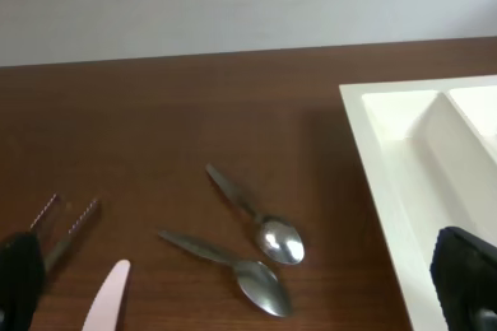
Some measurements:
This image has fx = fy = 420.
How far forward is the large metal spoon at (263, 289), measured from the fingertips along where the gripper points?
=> About 4.6 inches.
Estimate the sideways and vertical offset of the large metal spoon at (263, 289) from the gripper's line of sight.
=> 0.6 inches right and 6.0 inches down to line up with the large metal spoon at (263, 289).
